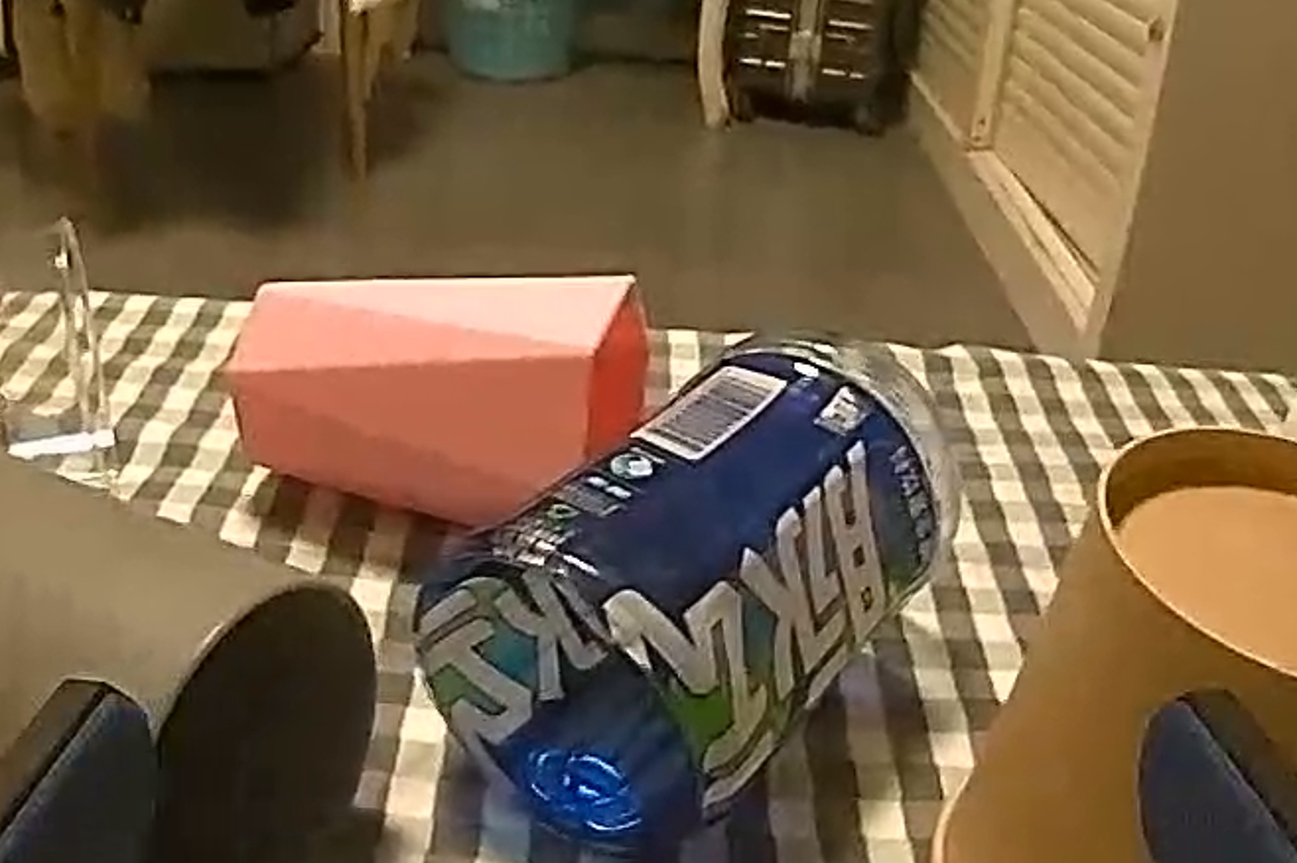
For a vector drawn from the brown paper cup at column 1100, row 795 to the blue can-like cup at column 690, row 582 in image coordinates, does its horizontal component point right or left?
left
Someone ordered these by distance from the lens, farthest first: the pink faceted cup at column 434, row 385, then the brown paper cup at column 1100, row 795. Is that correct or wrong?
correct
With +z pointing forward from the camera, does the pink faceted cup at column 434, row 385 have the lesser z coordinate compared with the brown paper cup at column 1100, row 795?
no
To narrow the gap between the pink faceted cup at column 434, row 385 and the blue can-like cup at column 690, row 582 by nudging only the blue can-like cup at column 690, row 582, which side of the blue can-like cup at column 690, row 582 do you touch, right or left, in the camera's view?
right
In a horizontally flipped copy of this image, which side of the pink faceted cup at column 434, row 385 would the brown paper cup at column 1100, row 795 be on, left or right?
left
